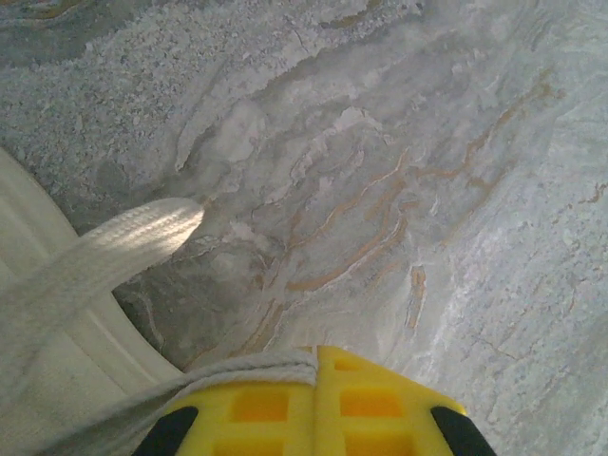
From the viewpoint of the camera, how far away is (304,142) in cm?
14.5

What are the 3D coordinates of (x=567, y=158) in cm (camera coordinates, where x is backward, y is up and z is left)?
(-15.5, 3.0, -10.9)

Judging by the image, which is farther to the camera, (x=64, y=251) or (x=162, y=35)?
(x=162, y=35)

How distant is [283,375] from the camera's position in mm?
74

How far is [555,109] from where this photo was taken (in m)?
0.16

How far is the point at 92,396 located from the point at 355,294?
9.5cm

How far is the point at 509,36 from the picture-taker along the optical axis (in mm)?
156

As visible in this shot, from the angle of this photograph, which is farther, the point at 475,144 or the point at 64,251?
the point at 475,144

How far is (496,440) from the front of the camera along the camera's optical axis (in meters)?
0.14

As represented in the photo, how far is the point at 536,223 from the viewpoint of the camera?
152 millimetres

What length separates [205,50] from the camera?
143mm

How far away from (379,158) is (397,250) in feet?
0.12

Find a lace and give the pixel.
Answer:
(249, 367)

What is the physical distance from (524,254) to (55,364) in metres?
0.17

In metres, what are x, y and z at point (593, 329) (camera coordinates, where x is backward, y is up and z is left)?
(-0.152, -0.041, -0.117)

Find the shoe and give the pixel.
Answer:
[24, 249]

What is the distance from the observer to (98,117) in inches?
5.42

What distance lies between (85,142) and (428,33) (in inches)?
5.59
